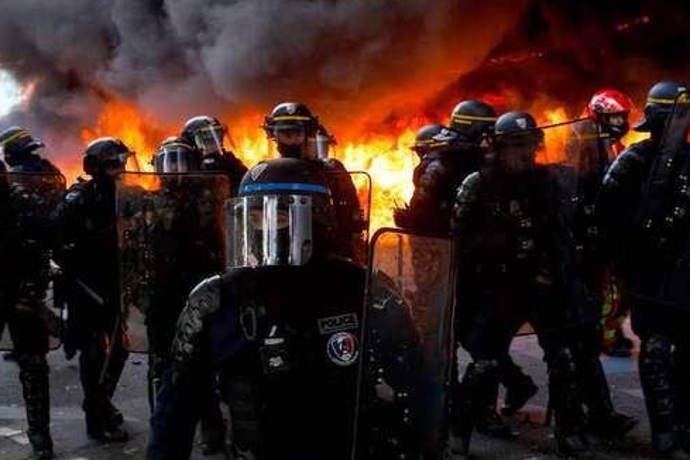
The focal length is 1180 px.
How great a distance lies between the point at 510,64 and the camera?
16650 millimetres

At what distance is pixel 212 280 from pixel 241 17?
1173cm

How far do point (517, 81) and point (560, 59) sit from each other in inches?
26.9

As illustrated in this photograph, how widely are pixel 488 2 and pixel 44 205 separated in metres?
9.44

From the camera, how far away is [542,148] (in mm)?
5837

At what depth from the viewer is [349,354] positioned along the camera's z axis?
2806mm

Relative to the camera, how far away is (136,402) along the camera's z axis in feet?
24.6

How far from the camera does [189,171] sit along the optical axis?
20.8ft

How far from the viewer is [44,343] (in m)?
6.31

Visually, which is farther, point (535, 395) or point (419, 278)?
point (535, 395)

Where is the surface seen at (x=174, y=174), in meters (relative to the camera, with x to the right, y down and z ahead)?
(-0.81, -0.27, 5.81)

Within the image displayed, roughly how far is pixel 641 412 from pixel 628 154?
1706 mm

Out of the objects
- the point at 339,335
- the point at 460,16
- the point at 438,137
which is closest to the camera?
the point at 339,335

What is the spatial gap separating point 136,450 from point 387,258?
384cm

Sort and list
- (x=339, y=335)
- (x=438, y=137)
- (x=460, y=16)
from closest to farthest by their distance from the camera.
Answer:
(x=339, y=335), (x=438, y=137), (x=460, y=16)

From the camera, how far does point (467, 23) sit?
15.0 m

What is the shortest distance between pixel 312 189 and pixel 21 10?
1547 centimetres

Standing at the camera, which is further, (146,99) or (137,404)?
(146,99)

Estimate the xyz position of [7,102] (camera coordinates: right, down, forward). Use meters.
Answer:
(-7.00, -2.66, 25.68)

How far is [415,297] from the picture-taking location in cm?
297

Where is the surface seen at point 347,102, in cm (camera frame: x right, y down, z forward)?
(4, -160, 1492)

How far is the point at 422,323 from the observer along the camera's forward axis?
117 inches

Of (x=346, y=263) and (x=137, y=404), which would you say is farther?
(x=137, y=404)
